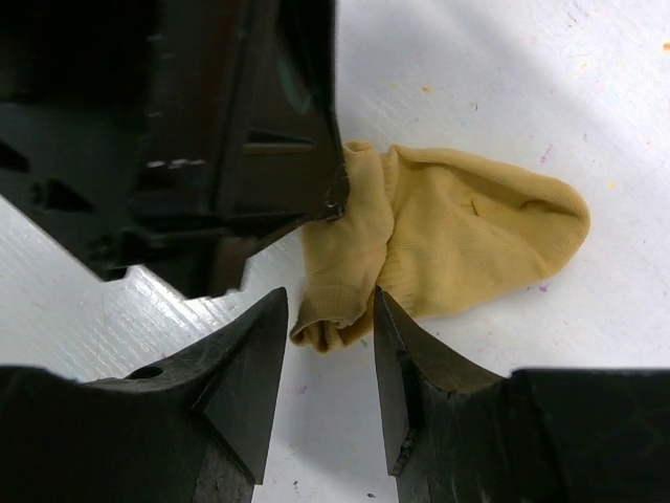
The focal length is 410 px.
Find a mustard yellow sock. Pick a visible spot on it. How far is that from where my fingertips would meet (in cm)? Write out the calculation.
Where the fingertips would meet: at (328, 300), depth ~ 14.9 cm
Mustard yellow sock: at (452, 230), depth ~ 15.5 cm
Forward = object depth - fingertip depth = 15.5 - 14.9 = 0.6 cm
Right of the fingertips ~ 4.6 cm
Down from the fingertips ~ -2.6 cm
Total distance = sqrt(forward**2 + right**2 + down**2) = sqrt(0.6**2 + 4.6**2 + (-2.6)**2) = 5.3 cm
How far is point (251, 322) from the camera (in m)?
0.109
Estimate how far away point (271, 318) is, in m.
0.119
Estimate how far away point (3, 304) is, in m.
0.165
